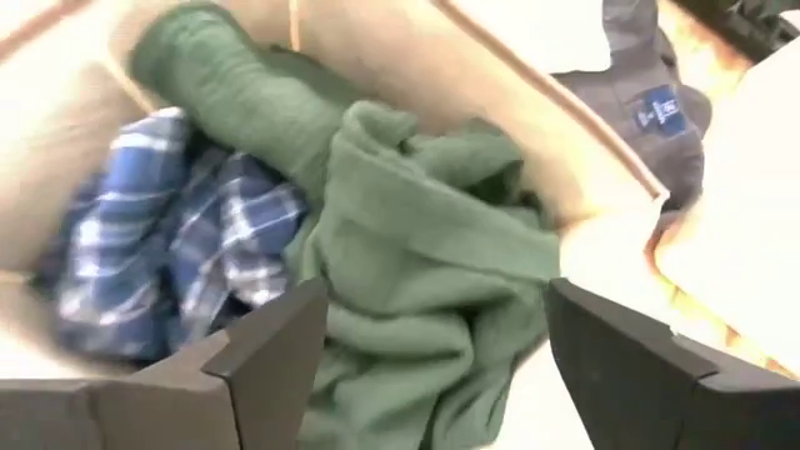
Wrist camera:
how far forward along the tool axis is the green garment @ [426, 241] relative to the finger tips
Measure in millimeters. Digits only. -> 93
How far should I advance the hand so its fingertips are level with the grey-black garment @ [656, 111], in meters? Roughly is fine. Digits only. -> 0.27
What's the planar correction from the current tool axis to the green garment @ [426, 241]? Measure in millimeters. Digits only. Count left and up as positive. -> [-2, -21]
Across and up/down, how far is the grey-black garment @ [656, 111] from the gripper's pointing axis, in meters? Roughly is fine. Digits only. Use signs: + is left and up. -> [-0.21, 0.03]
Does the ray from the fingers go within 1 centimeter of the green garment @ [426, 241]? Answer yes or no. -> No
